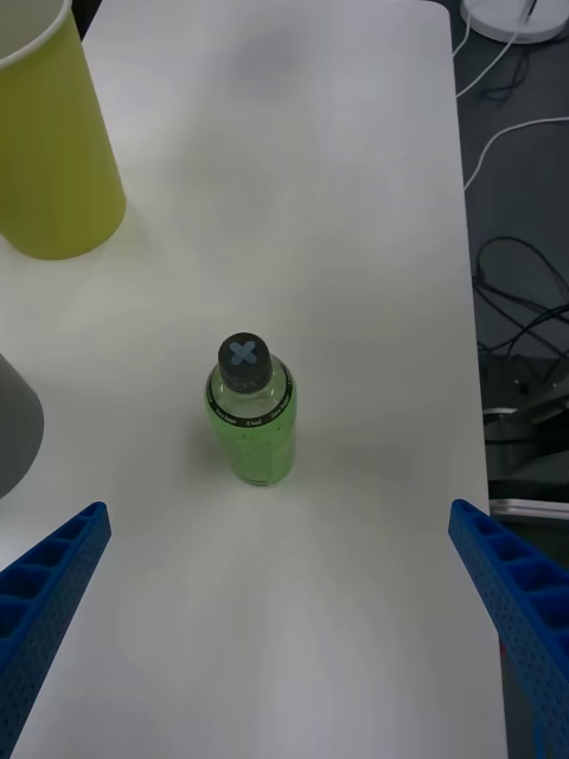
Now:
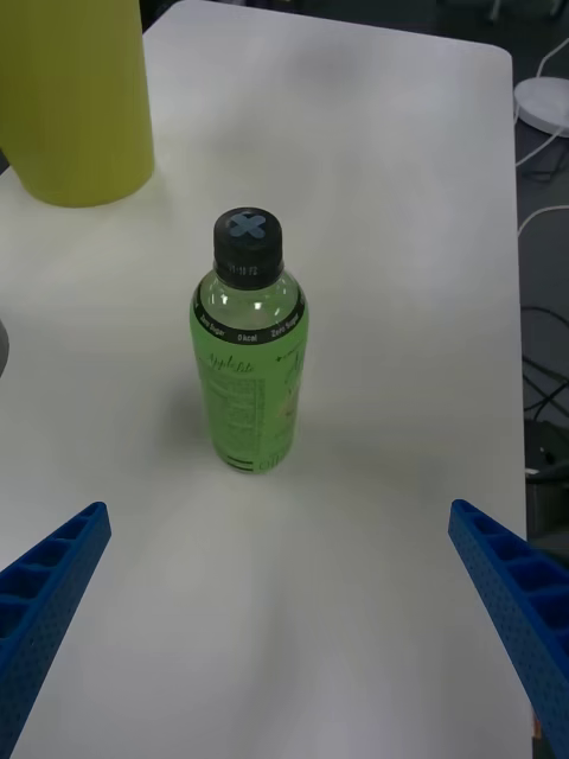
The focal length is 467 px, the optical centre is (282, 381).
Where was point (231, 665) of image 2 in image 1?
[277, 637]
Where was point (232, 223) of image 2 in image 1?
[231, 352]
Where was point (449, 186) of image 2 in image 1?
[401, 180]
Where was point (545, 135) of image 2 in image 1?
[500, 45]
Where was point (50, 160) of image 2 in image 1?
[36, 227]
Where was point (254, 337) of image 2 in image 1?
[259, 421]
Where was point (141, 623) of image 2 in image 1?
[204, 618]
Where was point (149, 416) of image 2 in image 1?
[175, 451]
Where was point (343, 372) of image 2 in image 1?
[328, 385]
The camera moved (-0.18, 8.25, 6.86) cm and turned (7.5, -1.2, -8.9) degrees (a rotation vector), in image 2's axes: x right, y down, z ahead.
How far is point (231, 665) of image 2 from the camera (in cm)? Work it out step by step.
Match in image 1: (277, 637)
Lens distortion: small
Without the rotation = (277, 637) rotated by (-7.5, 1.2, 8.9) degrees = (239, 719)
Parallax in y = 719 - 665 = 54 px
Pixels from centre = 719 - 381 = 338 px
Depth = (focal length * move down - pixels from centre * move ahead) / parallax = (467 * 8.25 - 338 * 6.86) / 54 = (3852.75 - 2318.68) / 54 = 1534.07 / 54 = 28.4 cm
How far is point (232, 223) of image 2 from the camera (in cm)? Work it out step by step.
Match in image 1: (231, 352)
Lens distortion: small
Without the rotation = (231, 352) rotated by (-7.5, 1.2, 8.9) degrees = (241, 406)
Parallax in y = 406 - 223 = 183 px
Pixels from centre = 406 - 381 = 25 px
Depth = (focal length * move down - pixels from centre * move ahead) / parallax = (467 * 8.25 - 25 * 6.86) / 183 = (3852.75 - 171.5) / 183 = 3681.25 / 183 = 20.1 cm
